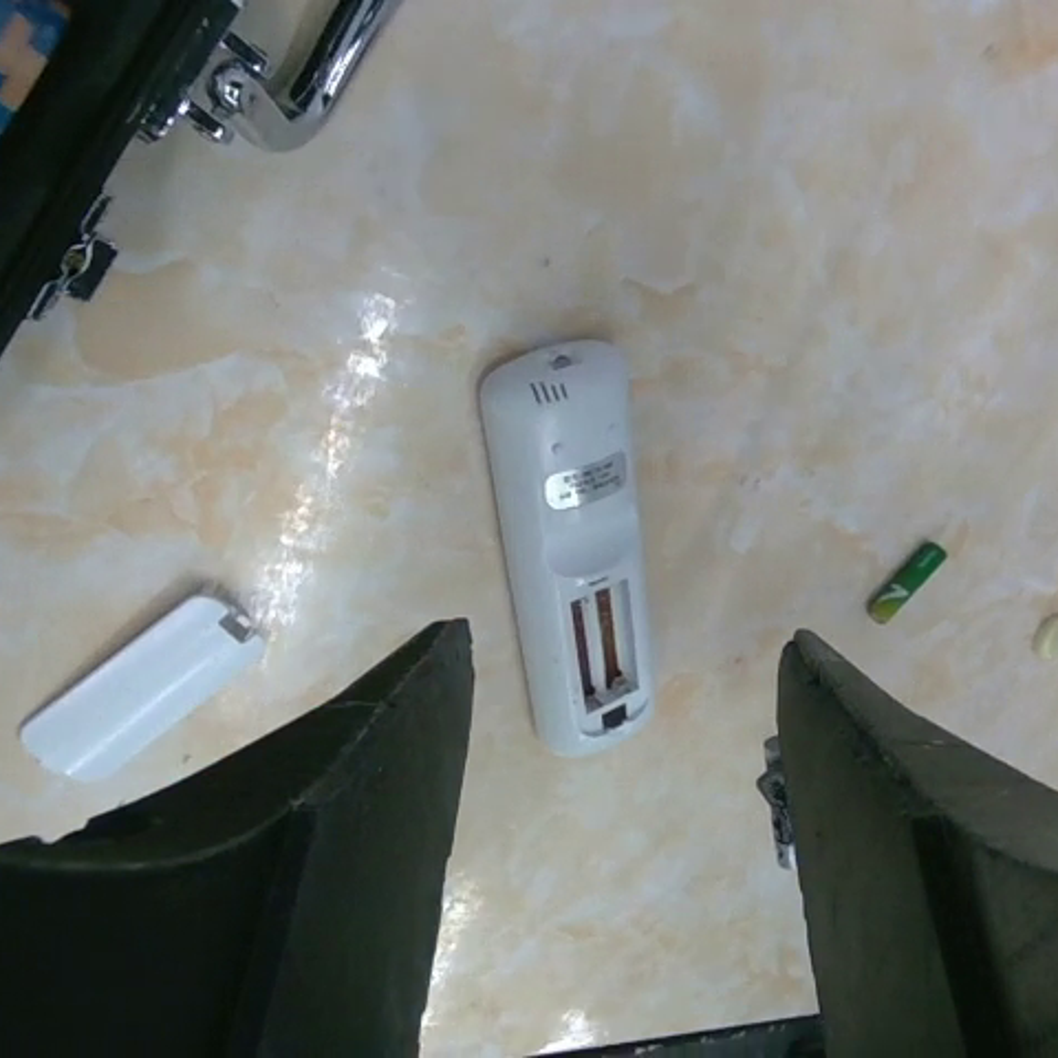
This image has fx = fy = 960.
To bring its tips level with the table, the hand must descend 136 mm.
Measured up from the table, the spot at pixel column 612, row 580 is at 20 mm.
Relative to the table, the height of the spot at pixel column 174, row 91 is 38 mm.
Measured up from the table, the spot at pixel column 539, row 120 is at 0 mm.
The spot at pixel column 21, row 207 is 41 mm above the table.
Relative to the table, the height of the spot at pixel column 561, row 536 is 20 mm.
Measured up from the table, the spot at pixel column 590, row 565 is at 21 mm.
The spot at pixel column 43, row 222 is 40 mm above the table.
